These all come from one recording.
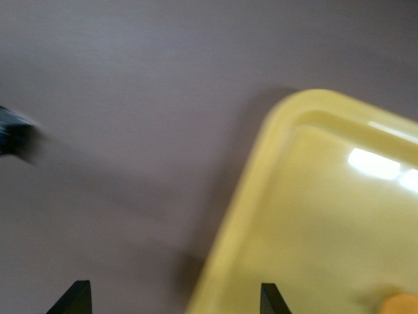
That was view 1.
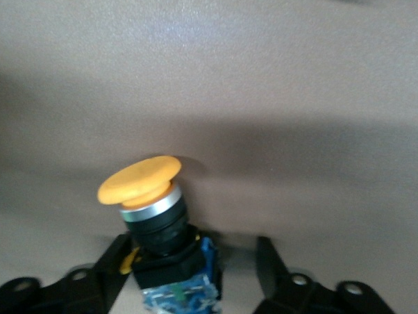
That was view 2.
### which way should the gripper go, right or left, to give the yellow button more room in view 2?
right

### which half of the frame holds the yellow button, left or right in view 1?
right

